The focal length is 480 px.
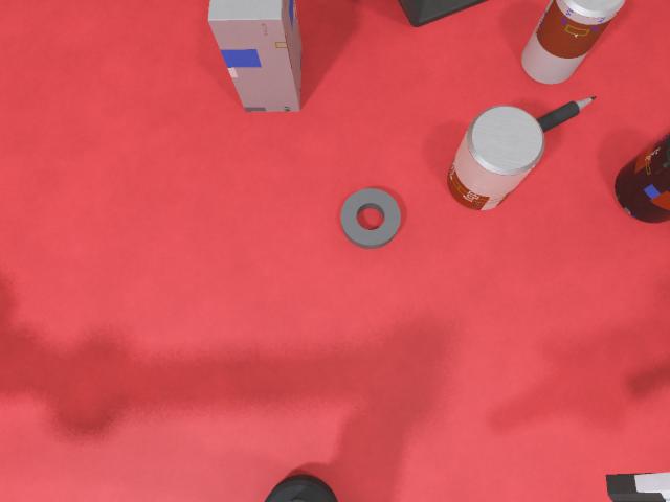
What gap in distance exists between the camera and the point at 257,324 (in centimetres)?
53.1

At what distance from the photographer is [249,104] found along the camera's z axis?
57.9cm

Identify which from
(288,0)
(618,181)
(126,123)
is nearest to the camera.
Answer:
(288,0)

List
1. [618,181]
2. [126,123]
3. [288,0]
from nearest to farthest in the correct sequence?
[288,0]
[618,181]
[126,123]

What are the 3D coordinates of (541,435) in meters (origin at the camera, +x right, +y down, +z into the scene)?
(0.213, 0.190, 0.492)

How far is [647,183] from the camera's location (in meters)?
0.49

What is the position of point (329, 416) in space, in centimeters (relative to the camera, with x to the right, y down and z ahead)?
(-0.6, 17.5, 50.4)

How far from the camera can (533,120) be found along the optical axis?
460 millimetres

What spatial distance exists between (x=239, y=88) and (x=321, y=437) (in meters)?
0.40

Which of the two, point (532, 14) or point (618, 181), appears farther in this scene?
point (532, 14)

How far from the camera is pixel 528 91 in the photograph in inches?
23.21

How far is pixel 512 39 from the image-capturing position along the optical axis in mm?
609

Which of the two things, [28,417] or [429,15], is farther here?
[429,15]

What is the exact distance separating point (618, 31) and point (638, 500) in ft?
1.81

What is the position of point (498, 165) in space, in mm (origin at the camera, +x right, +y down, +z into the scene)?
(154, -80, 449)

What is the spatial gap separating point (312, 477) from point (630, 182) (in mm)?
457

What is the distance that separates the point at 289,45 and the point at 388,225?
0.710 ft

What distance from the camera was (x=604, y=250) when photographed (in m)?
0.54

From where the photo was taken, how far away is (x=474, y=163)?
0.46 m

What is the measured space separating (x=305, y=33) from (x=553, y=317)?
461 millimetres

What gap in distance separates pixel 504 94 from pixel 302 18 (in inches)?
10.97

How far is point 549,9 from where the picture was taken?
51.2 centimetres
